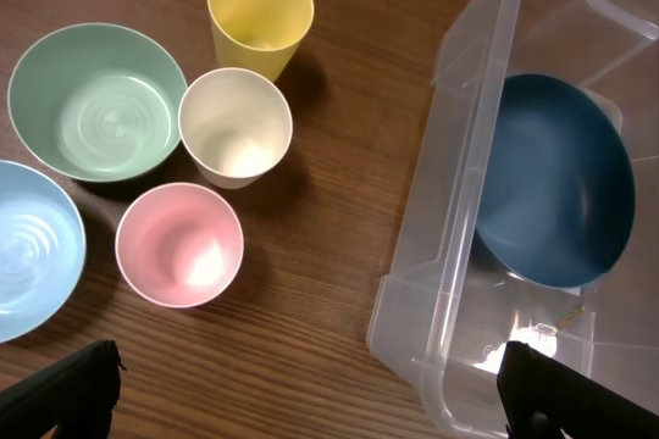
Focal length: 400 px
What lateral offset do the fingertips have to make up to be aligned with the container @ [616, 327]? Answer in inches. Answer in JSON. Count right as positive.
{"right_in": 12.4}

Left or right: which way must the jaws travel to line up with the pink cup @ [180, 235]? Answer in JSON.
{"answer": "left"}

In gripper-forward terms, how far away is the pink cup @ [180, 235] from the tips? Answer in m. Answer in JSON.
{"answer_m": 0.206}

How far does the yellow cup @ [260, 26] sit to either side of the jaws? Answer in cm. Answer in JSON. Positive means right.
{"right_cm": -4.6}

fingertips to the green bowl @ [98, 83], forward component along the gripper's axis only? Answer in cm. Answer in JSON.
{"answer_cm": 26.9}

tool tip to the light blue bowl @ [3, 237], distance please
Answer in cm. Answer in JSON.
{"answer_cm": 30.3}

